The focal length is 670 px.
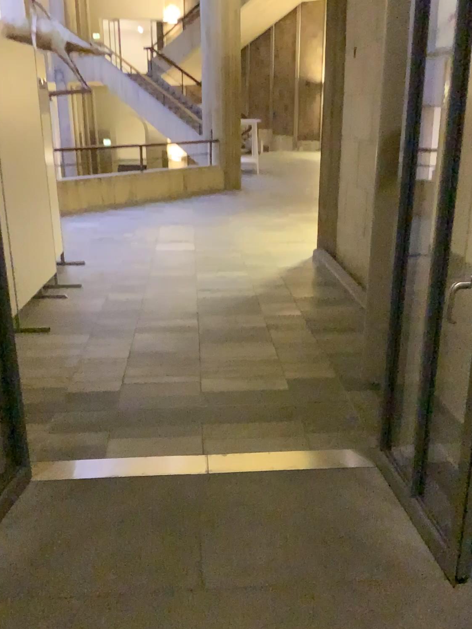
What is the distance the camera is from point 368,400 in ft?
11.7

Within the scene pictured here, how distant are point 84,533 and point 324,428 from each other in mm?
1306

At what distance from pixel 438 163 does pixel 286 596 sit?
1.50 meters

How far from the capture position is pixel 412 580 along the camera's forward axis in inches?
87.7

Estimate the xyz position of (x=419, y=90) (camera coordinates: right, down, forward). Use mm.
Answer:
(638, -778, 2367)

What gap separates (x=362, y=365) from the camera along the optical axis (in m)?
3.93

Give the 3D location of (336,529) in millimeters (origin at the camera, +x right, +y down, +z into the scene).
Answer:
(380, 809, 2503)

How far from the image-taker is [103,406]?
354 centimetres

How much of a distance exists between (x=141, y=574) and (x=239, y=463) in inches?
32.2

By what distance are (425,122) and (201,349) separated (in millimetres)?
2397

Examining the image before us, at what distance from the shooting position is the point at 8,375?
9.12 feet

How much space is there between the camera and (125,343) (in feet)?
14.7

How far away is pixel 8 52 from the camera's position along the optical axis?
4626 mm

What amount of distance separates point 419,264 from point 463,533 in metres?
0.96

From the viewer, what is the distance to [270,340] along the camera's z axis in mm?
4504

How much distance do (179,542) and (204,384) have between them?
145 cm

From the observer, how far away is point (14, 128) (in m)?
4.54

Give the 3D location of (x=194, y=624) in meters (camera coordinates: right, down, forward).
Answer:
(-0.13, 0.95, 2.04)
